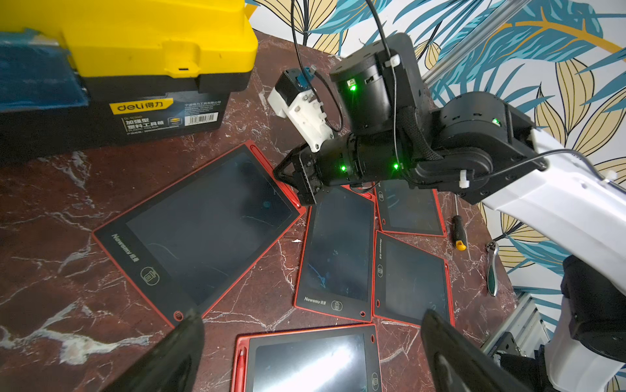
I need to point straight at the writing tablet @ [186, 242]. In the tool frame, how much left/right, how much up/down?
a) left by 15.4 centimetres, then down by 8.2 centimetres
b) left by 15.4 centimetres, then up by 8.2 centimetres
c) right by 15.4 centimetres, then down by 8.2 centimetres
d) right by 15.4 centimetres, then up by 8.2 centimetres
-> a
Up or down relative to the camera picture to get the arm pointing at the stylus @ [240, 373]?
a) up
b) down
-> b
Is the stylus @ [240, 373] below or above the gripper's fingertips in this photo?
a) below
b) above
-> a
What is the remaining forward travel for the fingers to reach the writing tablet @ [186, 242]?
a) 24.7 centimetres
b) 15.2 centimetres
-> b
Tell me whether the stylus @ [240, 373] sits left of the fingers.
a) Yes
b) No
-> a
